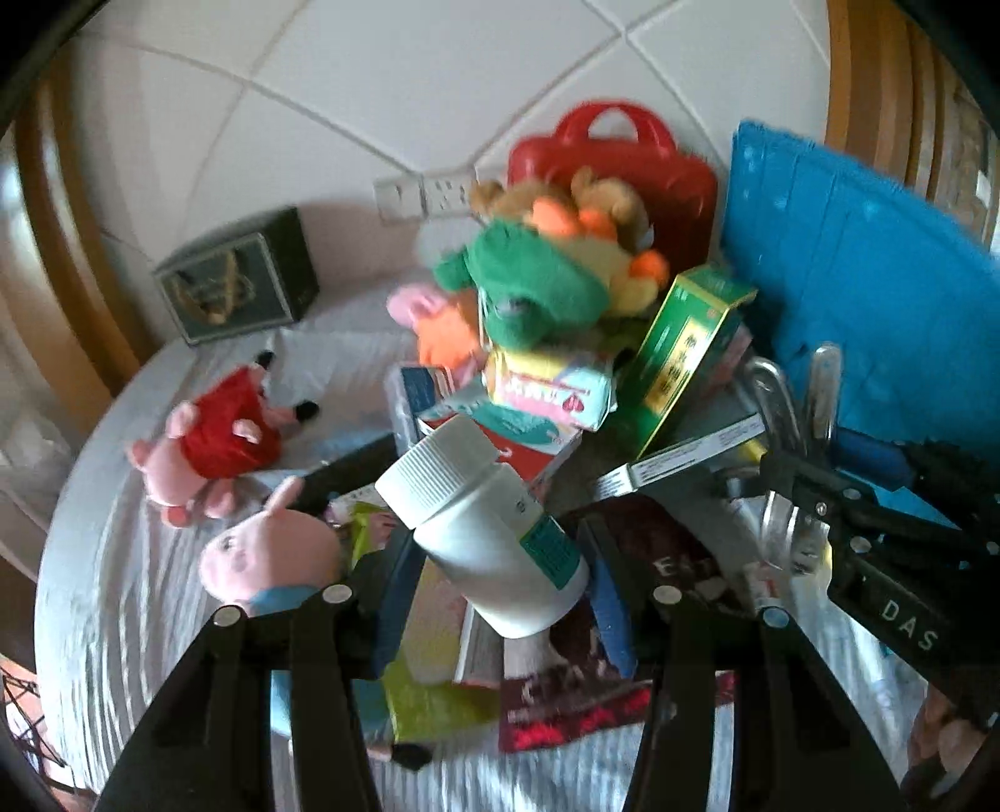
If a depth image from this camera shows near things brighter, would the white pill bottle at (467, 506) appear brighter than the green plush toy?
Yes.
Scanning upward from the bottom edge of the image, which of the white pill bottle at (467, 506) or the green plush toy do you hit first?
The white pill bottle.
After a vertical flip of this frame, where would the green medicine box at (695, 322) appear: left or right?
Right.
